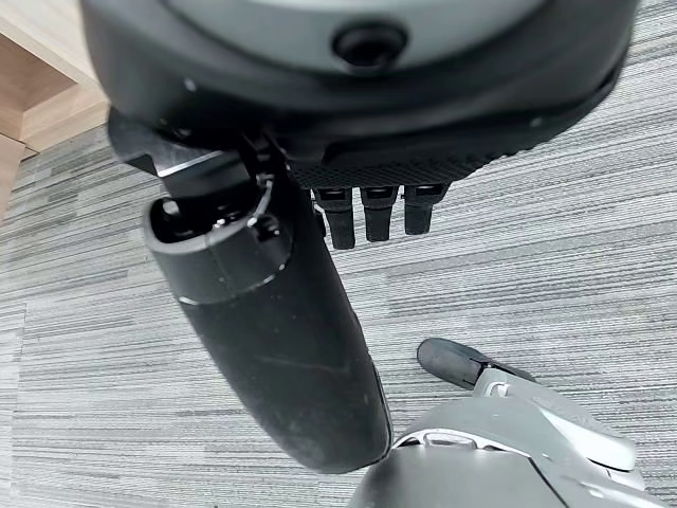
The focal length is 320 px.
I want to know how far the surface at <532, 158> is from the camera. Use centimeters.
58.4 cm
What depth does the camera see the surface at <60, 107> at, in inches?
40.1 in
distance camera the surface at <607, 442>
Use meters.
0.246 m
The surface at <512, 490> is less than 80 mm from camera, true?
No
